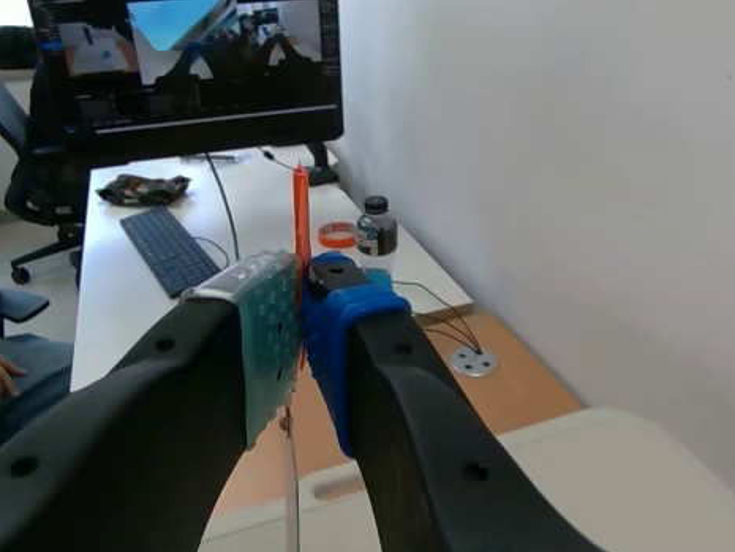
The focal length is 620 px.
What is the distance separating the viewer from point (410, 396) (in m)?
0.080

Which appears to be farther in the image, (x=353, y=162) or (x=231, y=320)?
(x=353, y=162)

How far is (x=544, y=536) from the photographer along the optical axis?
0.060 m

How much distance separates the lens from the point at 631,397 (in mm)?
840

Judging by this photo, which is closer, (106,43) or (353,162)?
(106,43)

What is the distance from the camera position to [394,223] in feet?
3.342

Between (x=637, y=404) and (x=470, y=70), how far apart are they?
0.596m

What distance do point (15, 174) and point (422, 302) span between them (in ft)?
6.712

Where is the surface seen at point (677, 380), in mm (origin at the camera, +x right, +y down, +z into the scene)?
(377, 127, 755)

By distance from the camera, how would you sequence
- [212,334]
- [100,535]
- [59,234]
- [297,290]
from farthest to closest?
[59,234], [297,290], [212,334], [100,535]

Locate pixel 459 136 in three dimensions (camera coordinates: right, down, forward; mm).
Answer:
(168, -256, 1132)

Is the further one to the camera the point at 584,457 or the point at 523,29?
the point at 523,29

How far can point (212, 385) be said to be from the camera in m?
0.094

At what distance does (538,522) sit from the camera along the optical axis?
0.061 m

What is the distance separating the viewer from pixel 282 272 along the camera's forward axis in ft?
0.387

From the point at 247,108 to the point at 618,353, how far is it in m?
0.929

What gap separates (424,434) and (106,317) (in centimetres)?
116.9

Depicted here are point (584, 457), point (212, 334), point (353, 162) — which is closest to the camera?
point (212, 334)

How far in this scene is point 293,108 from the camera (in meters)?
1.386

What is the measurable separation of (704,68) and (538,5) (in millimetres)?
296

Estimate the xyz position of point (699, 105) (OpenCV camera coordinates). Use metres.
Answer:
(0.348, -0.179, 0.643)

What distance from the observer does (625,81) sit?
732mm

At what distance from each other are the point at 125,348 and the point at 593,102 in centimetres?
82.5
